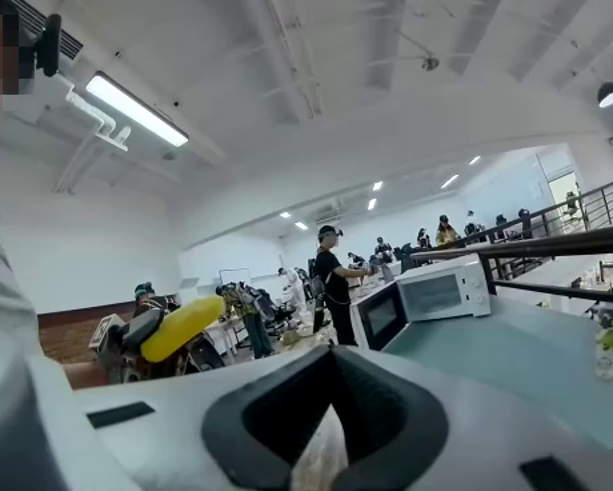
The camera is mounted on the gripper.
> I need the actual distance from the microwave near (x=431, y=292) to the corn near (x=183, y=327), not the on-screen one.
Straight line: 0.97 meters.
> Estimate the distance between the camera and the point at (x=344, y=252).
Roughly 5.73 meters from the viewpoint.
> What's farther from the viewpoint: the corn near (x=183, y=327) or the point at (x=423, y=159)?
The point at (x=423, y=159) is the more distant one.
> what's the real distance the point at (x=383, y=67) to the point at (x=344, y=252)
Just about 4.52 meters.
> Estimate the distance between the camera and the microwave near (x=431, y=292).
About 0.84 meters.
> What's the length of the vector from the point at (x=307, y=338) to the point at (x=295, y=183)?
I'd say 2.68 meters.
> the point at (x=488, y=340) further than 0.2 meters from cam
Yes
